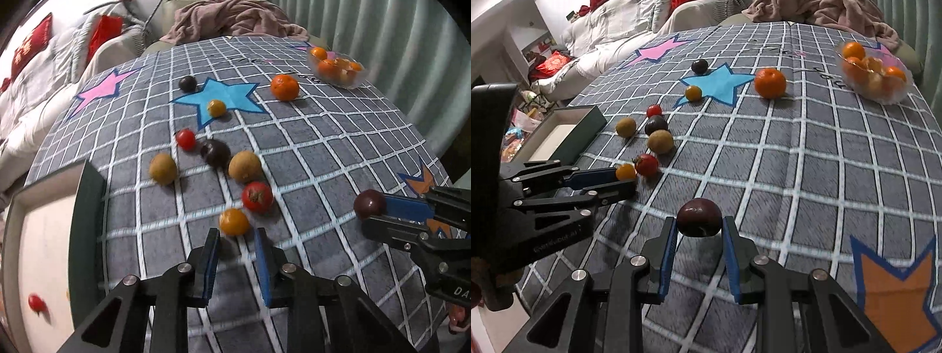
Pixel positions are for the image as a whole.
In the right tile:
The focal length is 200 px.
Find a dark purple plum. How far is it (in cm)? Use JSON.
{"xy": [699, 218], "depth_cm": 11.4}
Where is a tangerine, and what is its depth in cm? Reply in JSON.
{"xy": [770, 83], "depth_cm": 19.8}
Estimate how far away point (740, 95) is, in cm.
23.6
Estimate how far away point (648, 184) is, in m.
0.19
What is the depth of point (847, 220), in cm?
11.5
